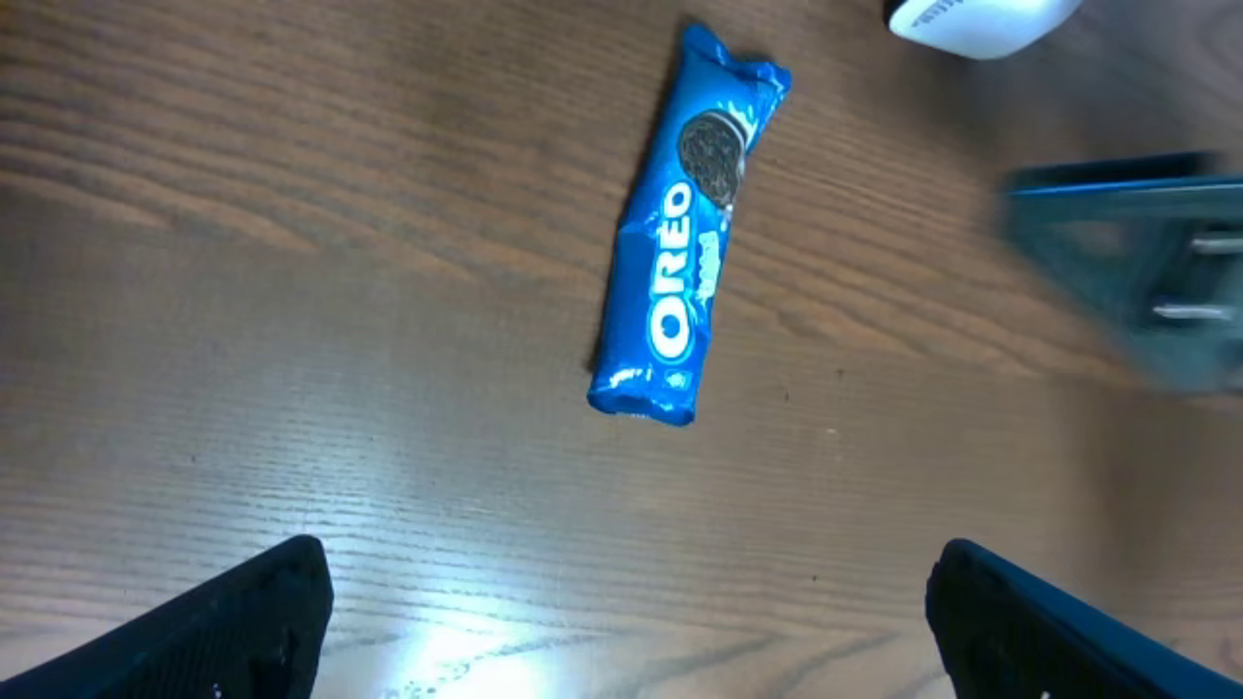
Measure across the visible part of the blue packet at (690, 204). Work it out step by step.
True size: about 18.8 cm
Opposite edges: (629, 415), (733, 59)
Size in the image = sqrt((733 - 629)^2 + (415 - 59)^2) = 371 px
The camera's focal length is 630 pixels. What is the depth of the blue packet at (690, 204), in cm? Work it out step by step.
Depth = focal length * true size / size in the image = 630 * 18.8 / 371 = 31.9 cm
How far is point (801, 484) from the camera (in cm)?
37.5
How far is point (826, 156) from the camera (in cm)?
36.1
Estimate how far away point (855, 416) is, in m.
0.382
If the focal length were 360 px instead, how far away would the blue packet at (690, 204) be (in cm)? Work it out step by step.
Depth = focal length * true size / size in the image = 360 * 18.8 / 371 = 18.2 cm
